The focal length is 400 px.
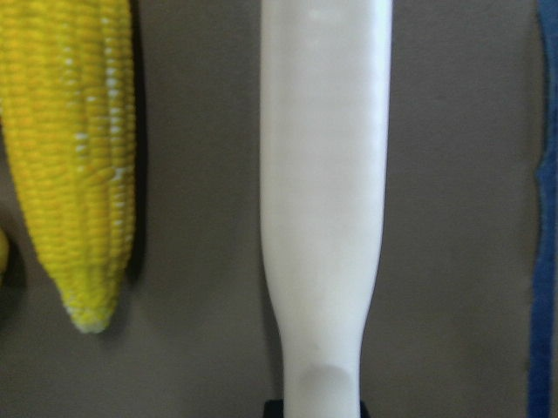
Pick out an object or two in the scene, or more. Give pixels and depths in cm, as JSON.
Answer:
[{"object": "brush handle", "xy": [323, 173], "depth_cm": 10.7}, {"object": "corn", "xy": [78, 173], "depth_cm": 13.4}]

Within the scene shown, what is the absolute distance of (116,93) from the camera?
0.451 feet

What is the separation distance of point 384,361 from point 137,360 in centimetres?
12.1

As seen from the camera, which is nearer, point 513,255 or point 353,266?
point 353,266

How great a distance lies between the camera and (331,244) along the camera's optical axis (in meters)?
0.109

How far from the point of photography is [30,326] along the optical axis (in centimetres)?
20.3

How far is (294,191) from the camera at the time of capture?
10.9 centimetres

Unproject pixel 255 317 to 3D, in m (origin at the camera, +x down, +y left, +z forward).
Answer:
(0.052, 0.012, 0.190)

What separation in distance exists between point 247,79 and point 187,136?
1.43 inches

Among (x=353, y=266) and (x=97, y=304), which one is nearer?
(x=353, y=266)

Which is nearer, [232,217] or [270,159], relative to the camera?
[270,159]

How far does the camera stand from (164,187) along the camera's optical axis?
0.188m

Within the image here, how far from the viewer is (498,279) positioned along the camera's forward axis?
180 mm

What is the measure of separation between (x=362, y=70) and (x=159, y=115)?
0.355 feet

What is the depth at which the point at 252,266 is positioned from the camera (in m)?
0.187

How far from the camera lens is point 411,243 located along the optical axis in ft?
0.593

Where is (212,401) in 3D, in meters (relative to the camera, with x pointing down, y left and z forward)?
(0.095, 0.033, 0.198)
